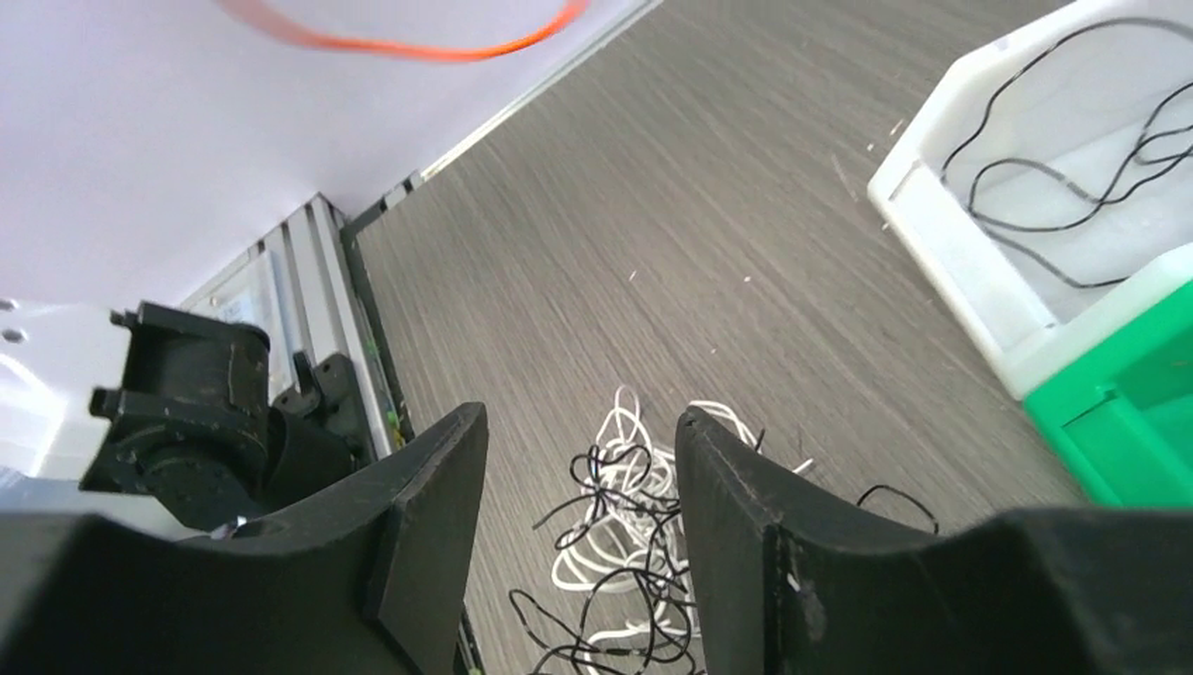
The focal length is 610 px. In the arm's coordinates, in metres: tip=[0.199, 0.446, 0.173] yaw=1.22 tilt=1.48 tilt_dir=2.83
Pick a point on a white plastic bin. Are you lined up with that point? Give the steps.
White plastic bin: at (1071, 113)
Going straight down, the gripper lands at: (726, 568)
Offset right in the image ≈ 0.184 m
Offset up in the image ≈ 0.163 m
Image right, in the arm's axes = (cos(yaw), sin(yaw)) = (cos(1.22), sin(1.22)) = (0.344, 0.939)
Image up, in the arm's axes = (-sin(yaw), cos(yaw)) = (-0.939, 0.344)
Move = offset right · image right + offset up · image up = 0.184 · (0.344, 0.939) + 0.163 · (-0.939, 0.344) = (-0.090, 0.229) m
Goal = tip + move = (0.199, 0.446) + (-0.090, 0.229) = (0.109, 0.675) m
Distance to move = √((-0.090)² + 0.229²) = 0.246 m
Lined up (within 0.02 m)? 0.246 ≥ 0.02, so no
